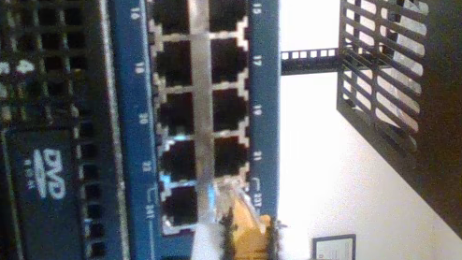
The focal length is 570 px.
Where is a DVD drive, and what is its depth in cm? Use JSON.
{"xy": [45, 209], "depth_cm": 14.4}
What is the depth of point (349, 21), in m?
0.568
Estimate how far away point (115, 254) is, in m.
0.154
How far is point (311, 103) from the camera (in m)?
3.018
